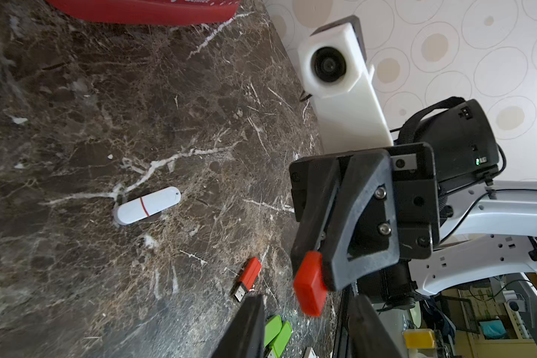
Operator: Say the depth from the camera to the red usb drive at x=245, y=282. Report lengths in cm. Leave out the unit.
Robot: 29.3
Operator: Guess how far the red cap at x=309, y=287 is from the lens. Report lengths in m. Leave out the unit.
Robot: 0.095
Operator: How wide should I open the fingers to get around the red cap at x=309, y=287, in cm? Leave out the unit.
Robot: 1.2
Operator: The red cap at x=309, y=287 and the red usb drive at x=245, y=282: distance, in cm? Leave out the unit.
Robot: 22.6
